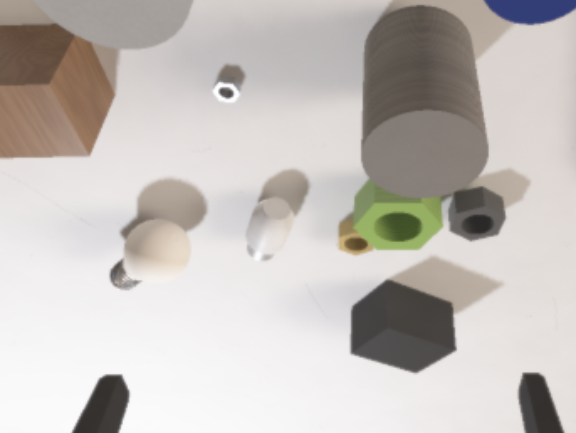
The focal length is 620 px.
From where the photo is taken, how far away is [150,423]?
1.985 ft

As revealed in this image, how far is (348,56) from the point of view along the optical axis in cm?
24.6

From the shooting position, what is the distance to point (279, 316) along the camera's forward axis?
1.388 feet

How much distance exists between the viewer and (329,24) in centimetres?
23.5

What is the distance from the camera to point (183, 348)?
0.472m

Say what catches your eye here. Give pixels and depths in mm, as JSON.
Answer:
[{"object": "nut", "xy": [224, 93], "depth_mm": 267}, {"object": "plug", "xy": [269, 229], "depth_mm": 310}, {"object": "cylinder", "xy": [422, 104], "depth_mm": 190}, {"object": "cube", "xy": [34, 91], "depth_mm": 231}]

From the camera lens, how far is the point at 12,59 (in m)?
0.239

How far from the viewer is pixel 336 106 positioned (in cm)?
26.9
